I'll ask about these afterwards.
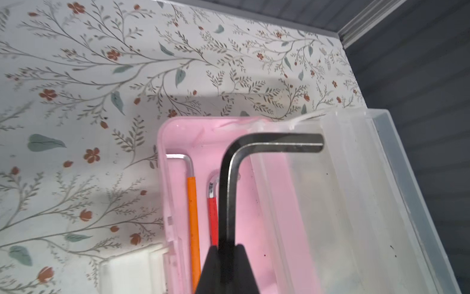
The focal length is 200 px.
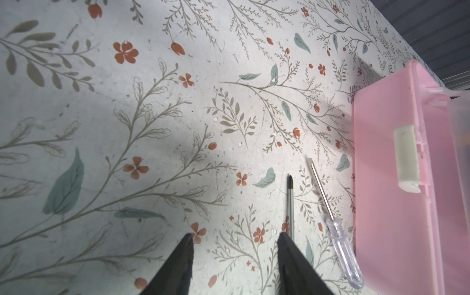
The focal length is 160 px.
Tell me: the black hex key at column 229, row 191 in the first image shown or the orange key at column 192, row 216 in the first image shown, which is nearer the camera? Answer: black hex key
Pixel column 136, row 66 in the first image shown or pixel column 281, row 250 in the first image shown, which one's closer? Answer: pixel column 281, row 250 in the first image shown
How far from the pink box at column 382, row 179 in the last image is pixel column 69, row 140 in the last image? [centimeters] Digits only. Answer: 29.4
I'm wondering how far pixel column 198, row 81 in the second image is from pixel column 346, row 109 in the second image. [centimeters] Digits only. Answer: 22.7
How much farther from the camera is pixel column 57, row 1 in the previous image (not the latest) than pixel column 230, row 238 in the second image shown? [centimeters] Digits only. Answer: 11.2
